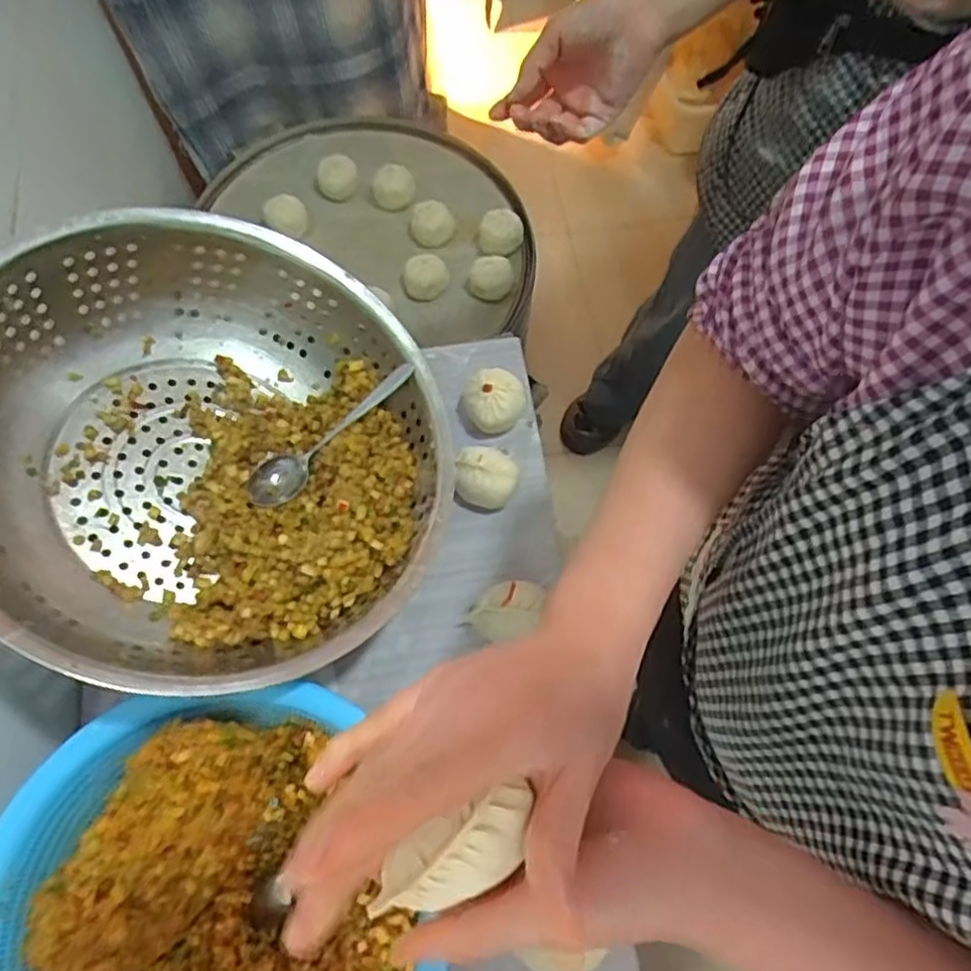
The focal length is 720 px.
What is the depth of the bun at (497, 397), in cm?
76.8
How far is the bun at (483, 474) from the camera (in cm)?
73.1
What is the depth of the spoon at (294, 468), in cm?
67.7
